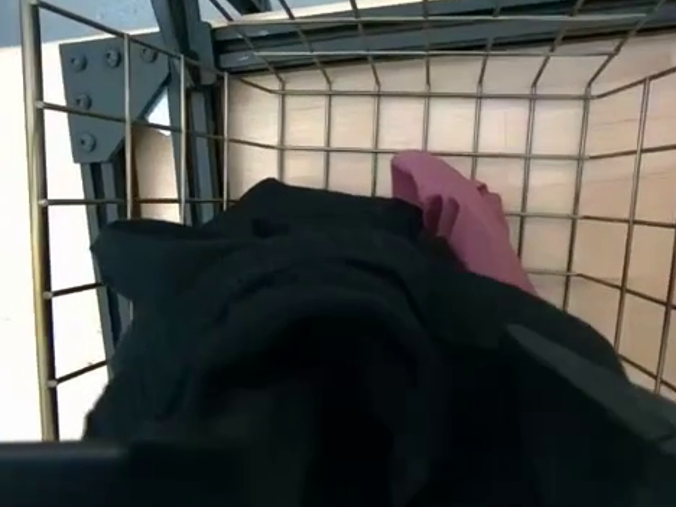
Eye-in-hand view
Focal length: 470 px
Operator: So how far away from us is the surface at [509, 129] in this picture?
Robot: 22.7 centimetres
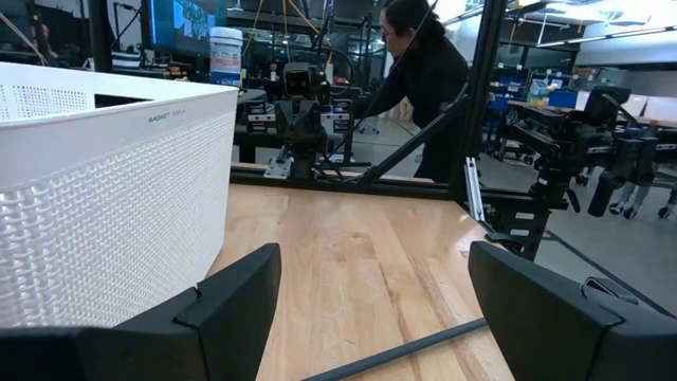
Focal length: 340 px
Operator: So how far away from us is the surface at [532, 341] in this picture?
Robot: 7.6 centimetres
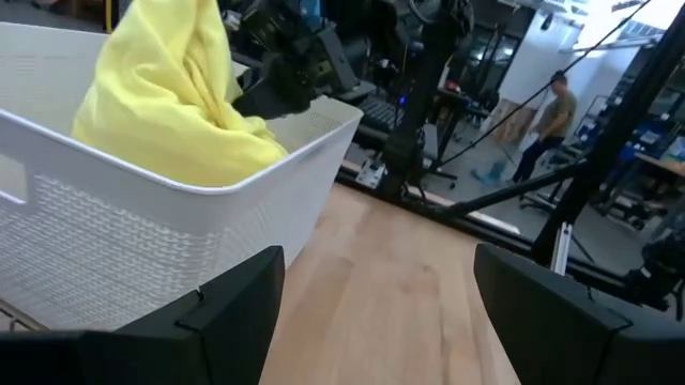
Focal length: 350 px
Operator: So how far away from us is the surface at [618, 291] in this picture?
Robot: 76.7 centimetres
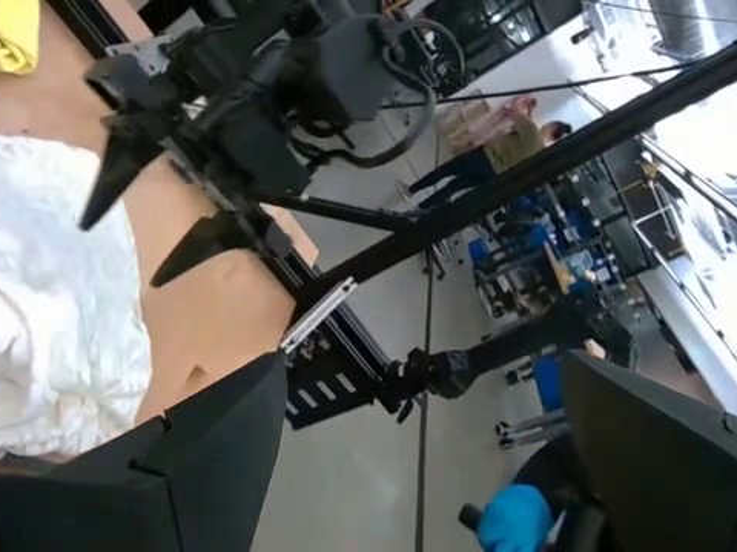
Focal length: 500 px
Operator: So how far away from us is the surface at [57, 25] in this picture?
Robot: 63.0 centimetres
